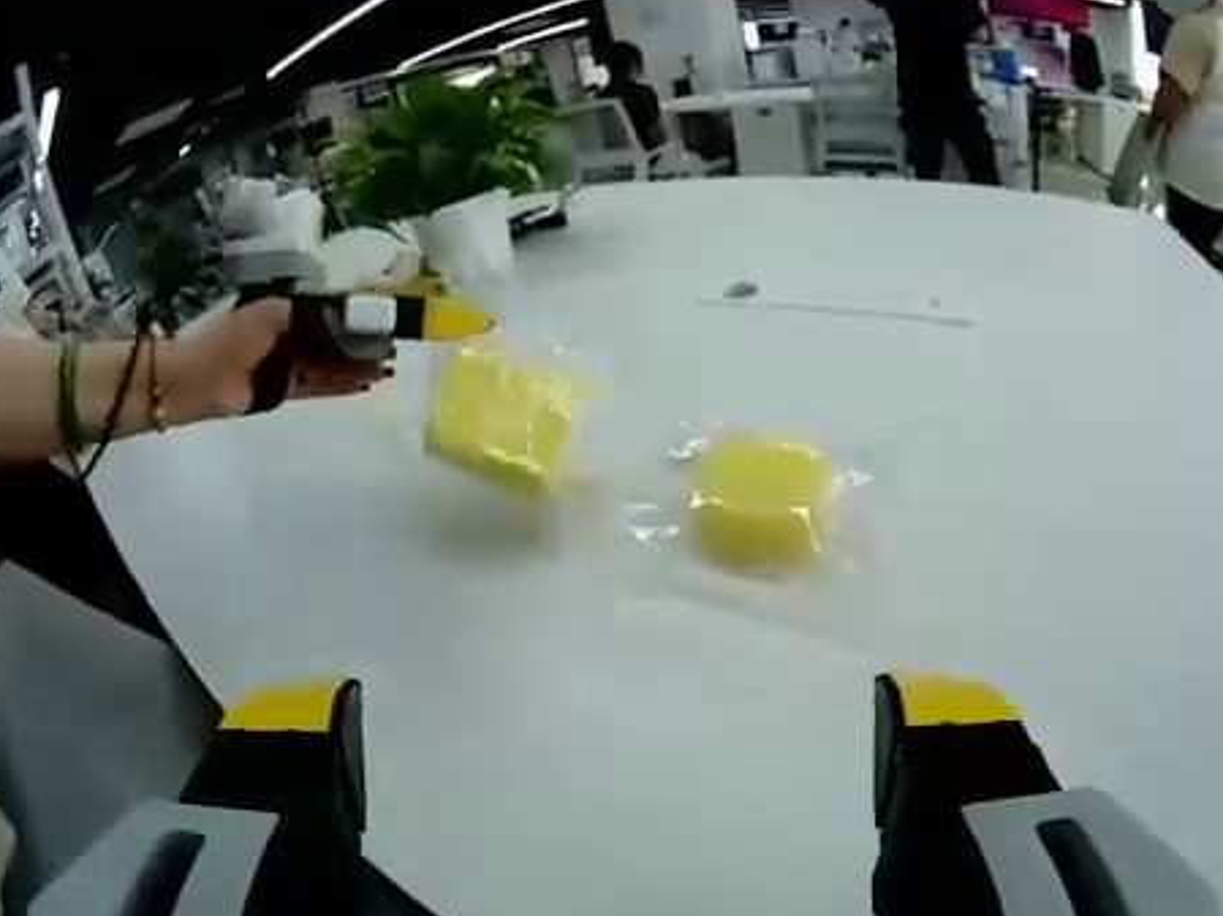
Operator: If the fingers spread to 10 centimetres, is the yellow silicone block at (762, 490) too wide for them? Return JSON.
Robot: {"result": false}
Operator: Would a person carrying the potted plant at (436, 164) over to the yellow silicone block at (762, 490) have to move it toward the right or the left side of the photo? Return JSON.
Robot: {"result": "right"}
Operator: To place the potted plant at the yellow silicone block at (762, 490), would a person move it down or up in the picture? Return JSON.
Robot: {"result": "down"}
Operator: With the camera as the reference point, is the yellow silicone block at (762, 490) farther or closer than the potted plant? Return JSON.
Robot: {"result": "closer"}
